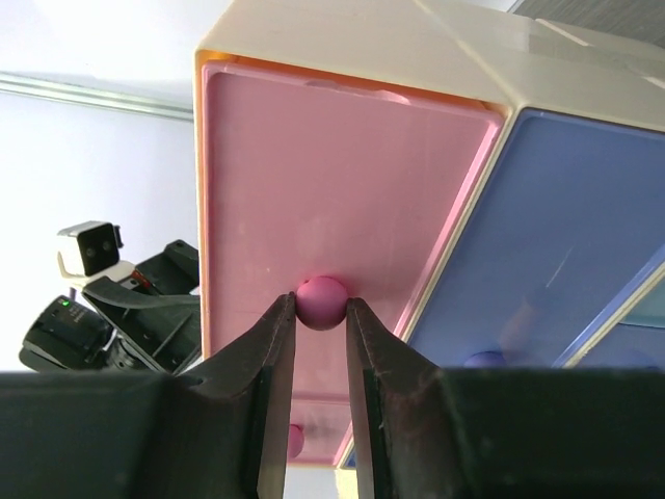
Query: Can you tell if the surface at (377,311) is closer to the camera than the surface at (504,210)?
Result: no
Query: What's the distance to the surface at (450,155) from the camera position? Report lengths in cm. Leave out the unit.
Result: 11.5
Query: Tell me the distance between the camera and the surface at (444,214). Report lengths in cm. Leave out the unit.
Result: 12.8
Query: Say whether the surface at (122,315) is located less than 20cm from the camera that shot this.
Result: no
